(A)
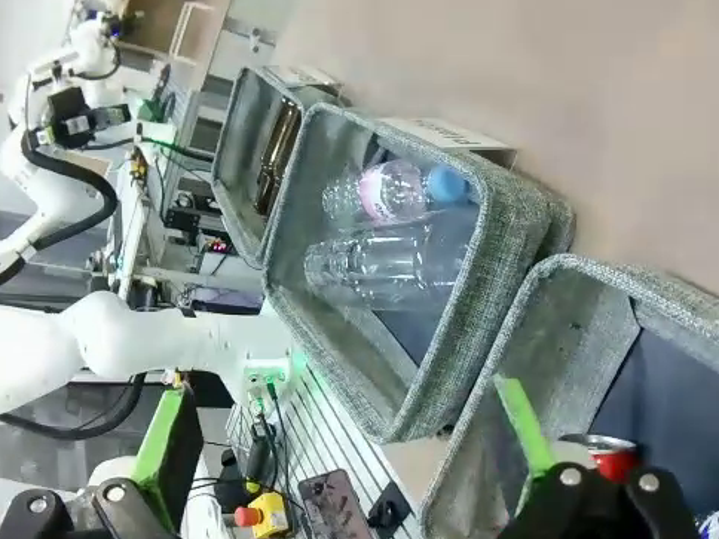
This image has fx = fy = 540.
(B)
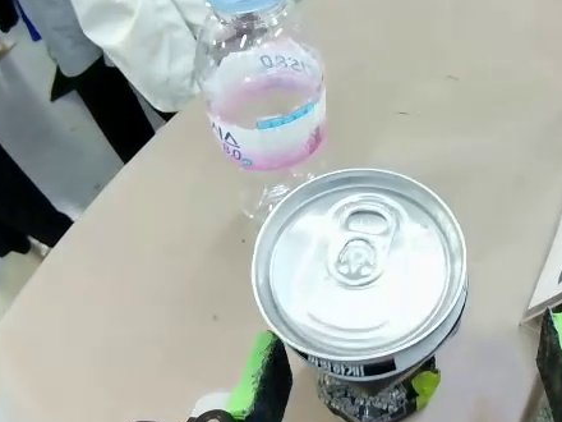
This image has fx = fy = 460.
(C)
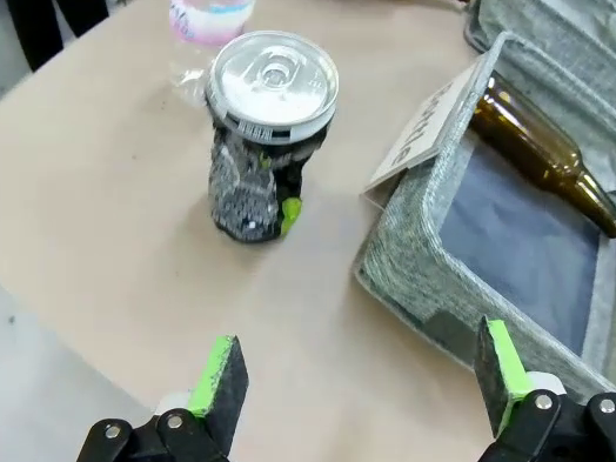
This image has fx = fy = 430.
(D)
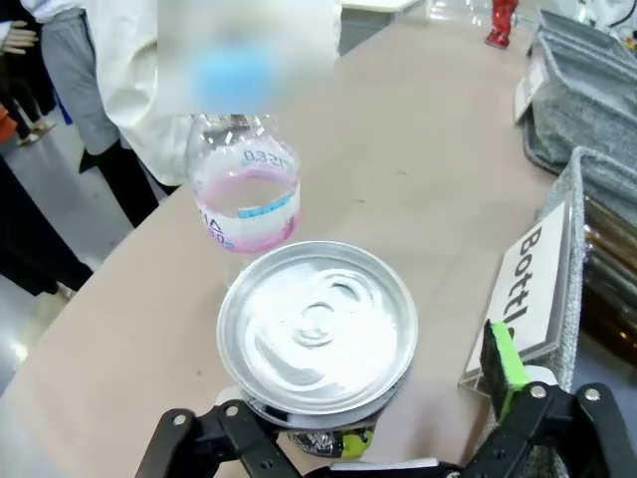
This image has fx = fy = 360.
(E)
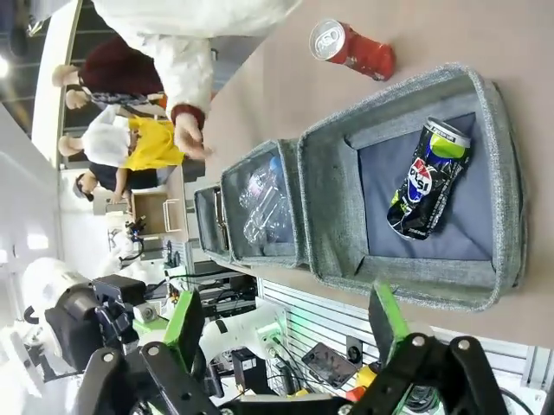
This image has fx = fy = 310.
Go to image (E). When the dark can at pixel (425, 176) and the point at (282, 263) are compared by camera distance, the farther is the point at (282, 263).
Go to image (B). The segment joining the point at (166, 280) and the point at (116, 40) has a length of 36.5 cm.
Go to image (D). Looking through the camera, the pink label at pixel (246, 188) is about 15.8 cm away.
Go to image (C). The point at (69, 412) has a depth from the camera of 88.4 cm.
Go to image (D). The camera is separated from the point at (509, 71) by 52.0 cm.
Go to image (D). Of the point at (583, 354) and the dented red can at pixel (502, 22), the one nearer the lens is the point at (583, 354).
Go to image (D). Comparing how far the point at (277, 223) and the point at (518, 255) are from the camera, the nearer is the point at (277, 223).
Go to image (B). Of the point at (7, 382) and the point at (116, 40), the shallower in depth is the point at (7, 382).
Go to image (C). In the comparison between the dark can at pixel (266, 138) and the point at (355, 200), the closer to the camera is the dark can at pixel (266, 138).
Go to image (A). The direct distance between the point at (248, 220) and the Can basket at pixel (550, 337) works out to 54.1 cm.
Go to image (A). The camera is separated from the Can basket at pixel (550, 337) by 32.4 cm.
